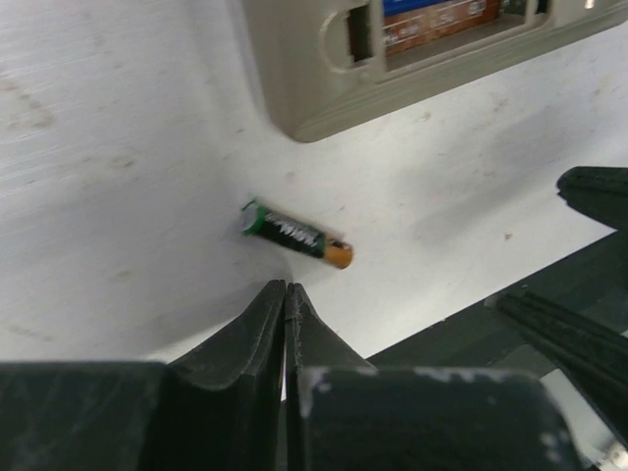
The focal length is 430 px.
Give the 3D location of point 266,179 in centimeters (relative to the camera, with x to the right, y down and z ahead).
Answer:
(-1.4, -1.7, 12.7)

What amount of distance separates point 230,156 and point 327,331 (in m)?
0.055

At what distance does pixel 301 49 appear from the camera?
91 mm

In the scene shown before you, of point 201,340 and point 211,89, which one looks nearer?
point 211,89

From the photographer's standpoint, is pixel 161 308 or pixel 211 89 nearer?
pixel 211 89

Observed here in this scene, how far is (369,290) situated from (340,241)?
40mm

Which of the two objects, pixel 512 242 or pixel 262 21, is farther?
pixel 512 242

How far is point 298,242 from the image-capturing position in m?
0.133

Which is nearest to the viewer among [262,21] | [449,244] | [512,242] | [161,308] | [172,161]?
[262,21]

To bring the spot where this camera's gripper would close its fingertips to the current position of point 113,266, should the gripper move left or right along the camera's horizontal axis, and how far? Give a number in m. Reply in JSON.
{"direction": "left", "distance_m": 0.047}

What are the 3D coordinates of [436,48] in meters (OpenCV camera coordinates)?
(0.031, -0.048, 0.109)

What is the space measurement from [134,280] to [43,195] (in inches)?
1.38

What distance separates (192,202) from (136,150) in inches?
0.83

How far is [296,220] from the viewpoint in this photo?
0.140 meters

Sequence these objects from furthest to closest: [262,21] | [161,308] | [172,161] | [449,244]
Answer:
1. [449,244]
2. [161,308]
3. [172,161]
4. [262,21]

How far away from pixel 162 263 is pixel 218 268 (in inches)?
0.71

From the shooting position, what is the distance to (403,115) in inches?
5.43

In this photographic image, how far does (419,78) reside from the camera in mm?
107

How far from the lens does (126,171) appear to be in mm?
106

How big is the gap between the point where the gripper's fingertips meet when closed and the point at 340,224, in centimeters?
3.0

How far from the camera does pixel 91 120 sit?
97mm

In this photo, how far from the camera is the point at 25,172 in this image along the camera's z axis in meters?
0.096

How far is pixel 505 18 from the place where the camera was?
4.53 inches

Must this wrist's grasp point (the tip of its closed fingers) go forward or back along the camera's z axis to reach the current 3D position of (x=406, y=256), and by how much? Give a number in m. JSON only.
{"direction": "forward", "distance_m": 0.027}

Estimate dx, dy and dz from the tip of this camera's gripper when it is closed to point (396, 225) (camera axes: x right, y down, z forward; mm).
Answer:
(41, -23, 14)

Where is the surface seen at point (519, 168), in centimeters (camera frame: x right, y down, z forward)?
(8.6, -2.8, 18.0)

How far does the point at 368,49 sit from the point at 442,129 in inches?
2.38
